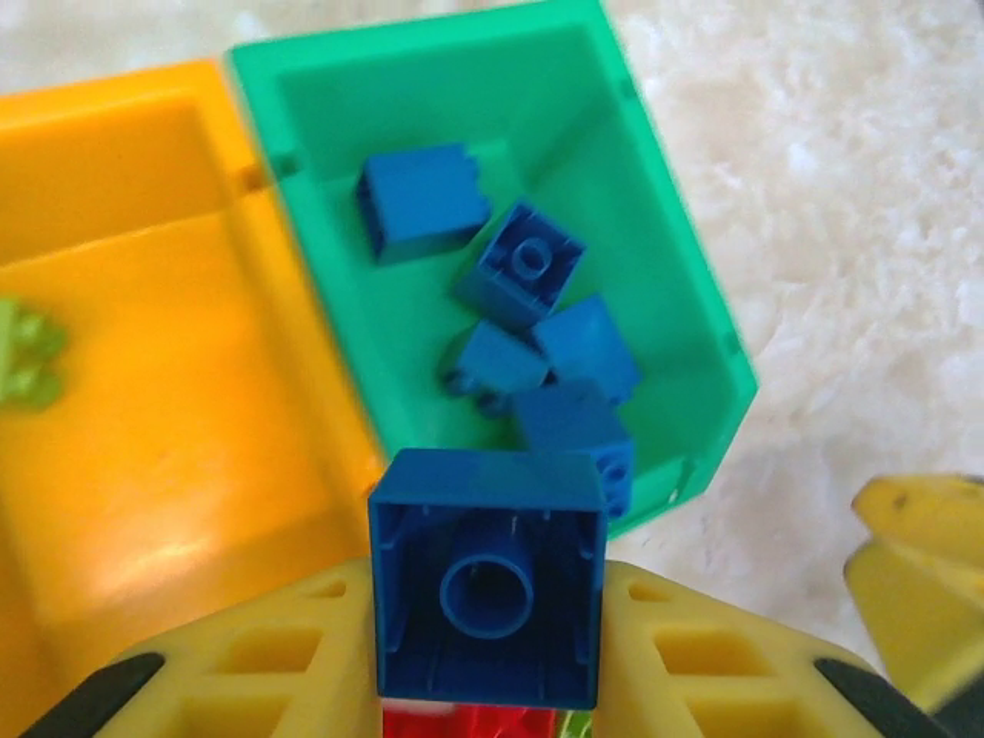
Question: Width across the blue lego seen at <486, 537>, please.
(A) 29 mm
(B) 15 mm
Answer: A

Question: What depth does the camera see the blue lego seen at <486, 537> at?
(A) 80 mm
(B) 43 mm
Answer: A

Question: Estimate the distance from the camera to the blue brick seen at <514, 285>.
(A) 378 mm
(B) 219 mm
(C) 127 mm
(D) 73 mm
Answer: B

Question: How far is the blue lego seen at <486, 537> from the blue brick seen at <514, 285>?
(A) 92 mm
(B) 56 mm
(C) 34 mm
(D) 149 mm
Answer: D

